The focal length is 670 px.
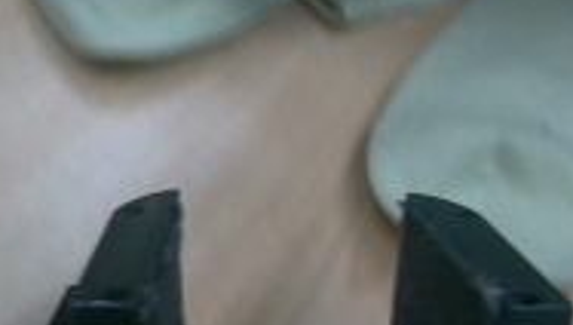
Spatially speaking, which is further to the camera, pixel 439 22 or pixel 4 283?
pixel 439 22

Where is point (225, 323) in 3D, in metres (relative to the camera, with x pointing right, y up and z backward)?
(-0.013, -0.034, -0.136)

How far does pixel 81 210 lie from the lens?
14.4cm

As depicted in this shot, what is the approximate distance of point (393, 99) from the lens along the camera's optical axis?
0.179m

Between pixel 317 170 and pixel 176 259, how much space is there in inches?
3.12

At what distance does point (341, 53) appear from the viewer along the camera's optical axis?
193 millimetres

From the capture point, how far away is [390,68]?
0.195 metres

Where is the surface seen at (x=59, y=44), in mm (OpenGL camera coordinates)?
(-59, 30, -171)

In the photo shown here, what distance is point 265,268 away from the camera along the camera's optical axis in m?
0.146

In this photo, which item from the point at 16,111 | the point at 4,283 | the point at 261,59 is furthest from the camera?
the point at 261,59

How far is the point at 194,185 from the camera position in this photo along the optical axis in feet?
0.509

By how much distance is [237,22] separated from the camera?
0.190 metres

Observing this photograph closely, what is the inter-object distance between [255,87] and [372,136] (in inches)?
1.33

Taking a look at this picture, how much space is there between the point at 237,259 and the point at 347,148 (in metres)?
0.045

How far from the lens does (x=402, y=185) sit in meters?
0.157

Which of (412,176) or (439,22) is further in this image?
(439,22)

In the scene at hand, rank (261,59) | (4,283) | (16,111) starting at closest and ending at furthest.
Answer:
(4,283)
(16,111)
(261,59)

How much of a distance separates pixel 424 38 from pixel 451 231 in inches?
4.89

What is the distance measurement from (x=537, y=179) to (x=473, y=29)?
0.189 feet

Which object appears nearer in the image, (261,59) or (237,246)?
(237,246)

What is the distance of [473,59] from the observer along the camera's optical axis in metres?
0.201

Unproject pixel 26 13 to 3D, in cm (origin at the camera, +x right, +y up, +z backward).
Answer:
(-6.8, 3.9, -17.4)
